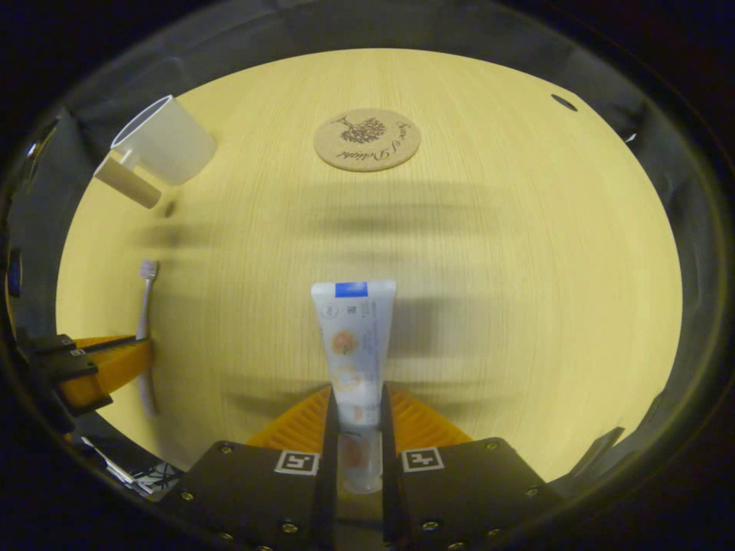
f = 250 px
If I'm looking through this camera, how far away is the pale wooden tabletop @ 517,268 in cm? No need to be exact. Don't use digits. fifteen centimetres
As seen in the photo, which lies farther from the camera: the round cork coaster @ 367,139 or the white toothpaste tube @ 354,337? the round cork coaster
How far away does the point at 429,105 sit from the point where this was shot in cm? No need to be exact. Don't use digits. nineteen centimetres
